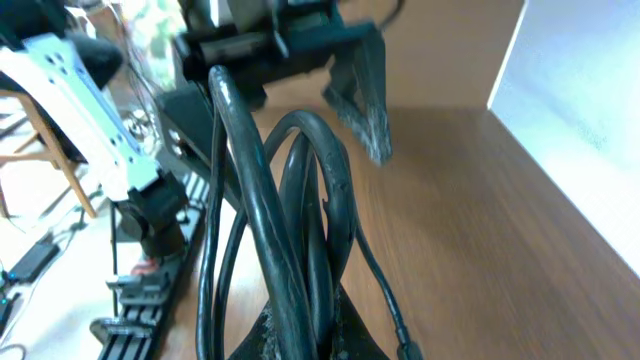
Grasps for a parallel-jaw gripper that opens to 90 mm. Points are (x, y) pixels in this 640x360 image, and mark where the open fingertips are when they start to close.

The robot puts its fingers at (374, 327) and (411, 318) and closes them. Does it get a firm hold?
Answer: Yes

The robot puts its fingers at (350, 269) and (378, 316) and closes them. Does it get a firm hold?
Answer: No

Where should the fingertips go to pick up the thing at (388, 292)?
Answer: [[368, 305], [401, 294]]

